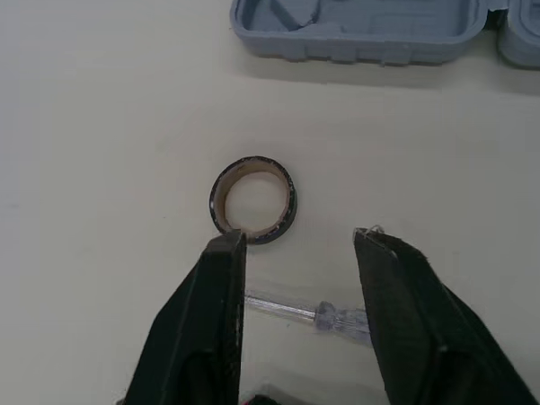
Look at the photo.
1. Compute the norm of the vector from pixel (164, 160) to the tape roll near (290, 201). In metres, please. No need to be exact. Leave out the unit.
0.08
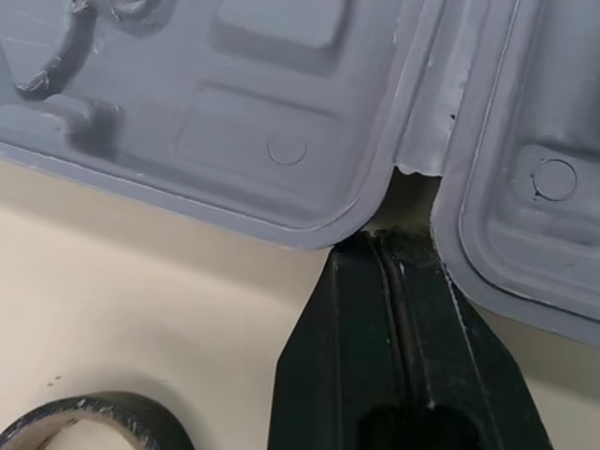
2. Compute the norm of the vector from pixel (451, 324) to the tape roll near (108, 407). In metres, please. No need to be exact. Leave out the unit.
0.07
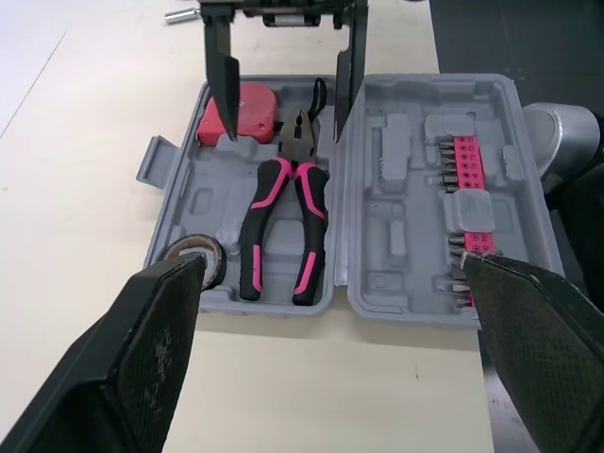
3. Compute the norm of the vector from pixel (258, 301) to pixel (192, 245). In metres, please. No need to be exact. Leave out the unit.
0.06
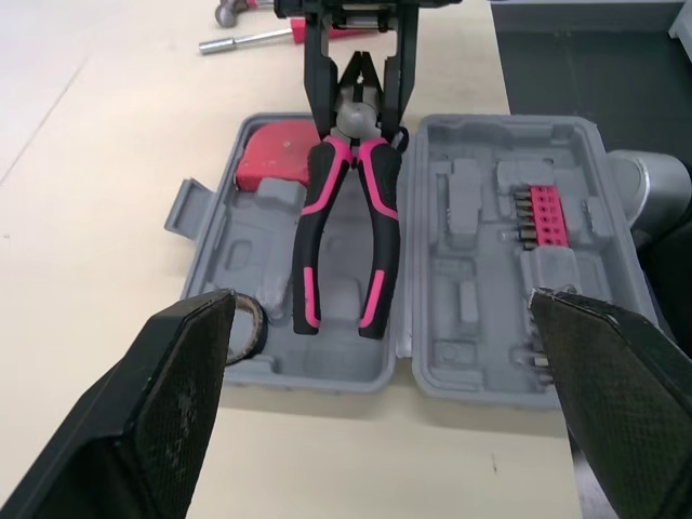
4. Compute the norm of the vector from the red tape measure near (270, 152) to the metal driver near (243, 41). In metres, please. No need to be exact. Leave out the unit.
0.18
